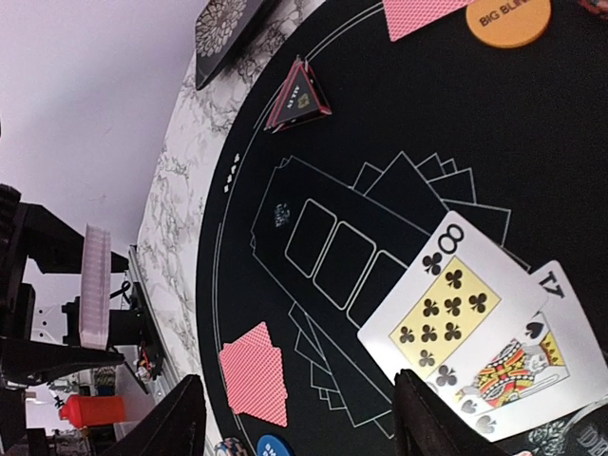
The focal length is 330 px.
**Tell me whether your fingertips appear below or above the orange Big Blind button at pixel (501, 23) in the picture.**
Below

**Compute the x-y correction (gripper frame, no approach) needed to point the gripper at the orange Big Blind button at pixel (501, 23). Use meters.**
0.104 m right; 0.127 m up

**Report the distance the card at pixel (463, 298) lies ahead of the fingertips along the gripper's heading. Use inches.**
~1.8 in

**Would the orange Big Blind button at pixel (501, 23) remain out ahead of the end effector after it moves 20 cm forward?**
No

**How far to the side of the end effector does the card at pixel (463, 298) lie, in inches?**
3.0 in right

